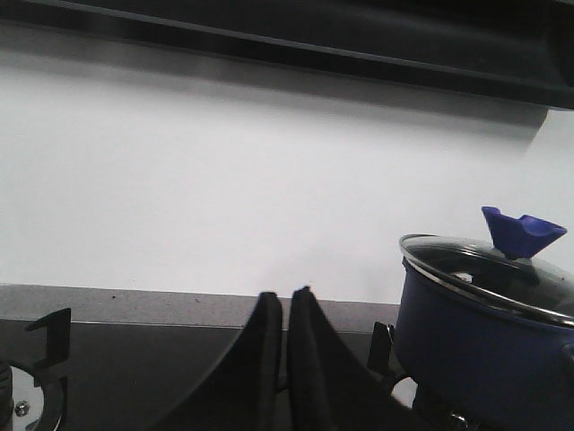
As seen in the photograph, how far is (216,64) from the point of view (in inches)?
20.94

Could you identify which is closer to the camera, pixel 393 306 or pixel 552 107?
pixel 552 107

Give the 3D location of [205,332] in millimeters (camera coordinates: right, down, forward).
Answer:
(-90, 149, 491)

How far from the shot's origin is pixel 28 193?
20.50 inches

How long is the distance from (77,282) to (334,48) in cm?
42.1

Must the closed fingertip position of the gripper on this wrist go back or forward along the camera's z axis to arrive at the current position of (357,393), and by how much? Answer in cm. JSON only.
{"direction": "back", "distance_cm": 4.6}

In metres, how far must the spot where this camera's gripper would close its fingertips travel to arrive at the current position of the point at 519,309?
0.22

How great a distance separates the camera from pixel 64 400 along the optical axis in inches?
14.31

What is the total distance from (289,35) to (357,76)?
0.295 ft

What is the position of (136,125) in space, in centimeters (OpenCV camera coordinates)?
(-17.9, -8.6, 52.6)

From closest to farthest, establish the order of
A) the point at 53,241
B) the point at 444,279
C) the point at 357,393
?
the point at 357,393 < the point at 444,279 < the point at 53,241

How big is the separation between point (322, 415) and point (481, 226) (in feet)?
2.10

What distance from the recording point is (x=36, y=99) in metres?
0.50

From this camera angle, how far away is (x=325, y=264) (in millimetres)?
612

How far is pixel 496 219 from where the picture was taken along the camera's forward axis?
0.34 m

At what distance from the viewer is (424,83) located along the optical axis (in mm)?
520

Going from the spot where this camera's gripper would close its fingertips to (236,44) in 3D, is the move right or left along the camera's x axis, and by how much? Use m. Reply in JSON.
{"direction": "left", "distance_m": 0.053}

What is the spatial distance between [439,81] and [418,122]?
0.08 m

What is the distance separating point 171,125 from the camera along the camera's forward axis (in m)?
0.53

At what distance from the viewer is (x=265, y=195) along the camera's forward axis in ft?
1.89

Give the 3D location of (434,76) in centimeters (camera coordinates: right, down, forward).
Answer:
(17.1, -14.1, 51.8)

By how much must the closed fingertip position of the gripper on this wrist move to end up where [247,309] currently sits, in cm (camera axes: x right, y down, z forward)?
(-5.0, 10.9, 44.8)

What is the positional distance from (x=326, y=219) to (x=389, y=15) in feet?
0.86

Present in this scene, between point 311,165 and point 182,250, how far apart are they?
0.660 ft

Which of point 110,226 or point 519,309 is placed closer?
point 519,309

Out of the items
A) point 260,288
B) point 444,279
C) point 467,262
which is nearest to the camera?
point 444,279

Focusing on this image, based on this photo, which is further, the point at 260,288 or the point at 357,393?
the point at 260,288
